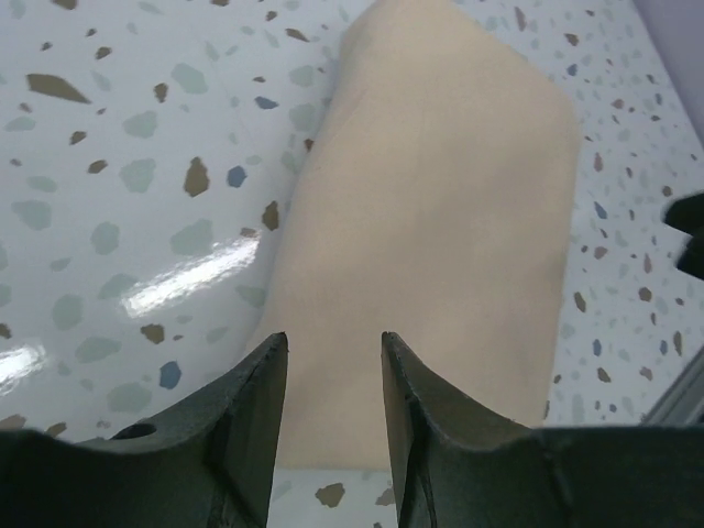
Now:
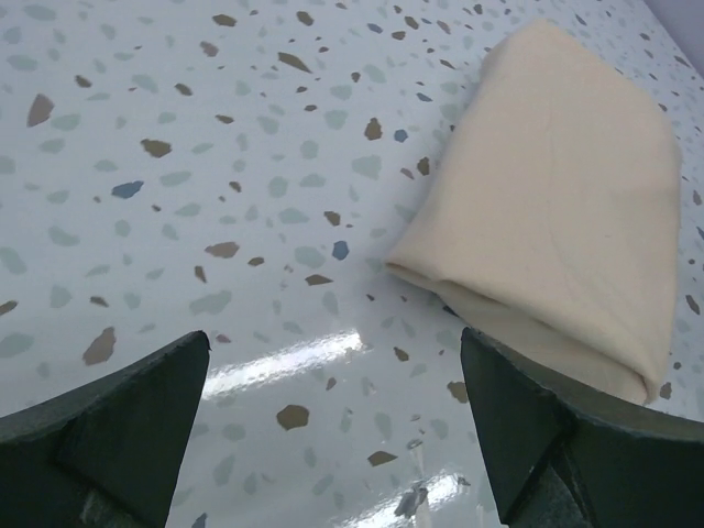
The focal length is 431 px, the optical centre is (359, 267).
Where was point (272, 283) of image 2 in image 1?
hidden
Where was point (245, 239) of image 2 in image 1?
[33, 404]
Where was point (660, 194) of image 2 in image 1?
[547, 233]
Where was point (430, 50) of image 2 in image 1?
[271, 14]
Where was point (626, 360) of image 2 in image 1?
hidden
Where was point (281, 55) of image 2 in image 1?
[32, 80]
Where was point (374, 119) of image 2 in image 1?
[196, 159]
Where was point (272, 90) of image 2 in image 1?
[29, 151]
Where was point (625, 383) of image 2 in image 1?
hidden
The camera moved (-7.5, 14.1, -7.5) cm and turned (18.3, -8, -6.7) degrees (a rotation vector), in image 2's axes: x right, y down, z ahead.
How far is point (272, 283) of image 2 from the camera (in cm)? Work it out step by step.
In image 1: hidden, so can't triangulate
Depth by eye ≈ 28.1 cm
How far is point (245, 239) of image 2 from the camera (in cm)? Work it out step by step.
In image 1: (33, 404)
Lens distortion: small
Corrected for the turn = (33, 404) rotated by (-18.3, 8, 6.7) degrees = (59, 514)
Disparity in y = 514 − 239 = 275 px
Pixels from centre = 514 − 267 = 247 px
Depth = (focal length × move down − pixels from centre × move ahead) / disparity = (431 × 14.1 − 247 × (-7.5)) / 275 = (6077.1 − (-1852.5)) / 275 = 7929.6 / 275 = 28.8 cm
